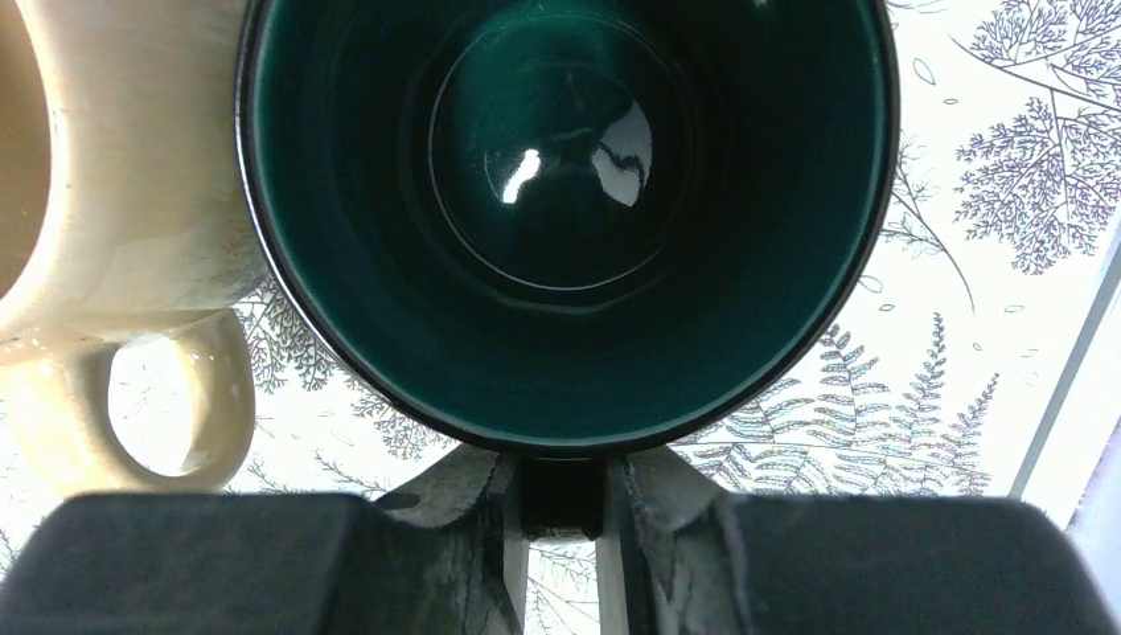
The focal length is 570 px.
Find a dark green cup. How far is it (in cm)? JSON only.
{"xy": [570, 181], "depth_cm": 14.7}
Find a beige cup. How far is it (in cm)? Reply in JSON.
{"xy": [130, 261], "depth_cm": 9.4}
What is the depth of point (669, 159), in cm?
14.3
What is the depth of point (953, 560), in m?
0.031
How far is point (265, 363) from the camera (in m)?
0.187
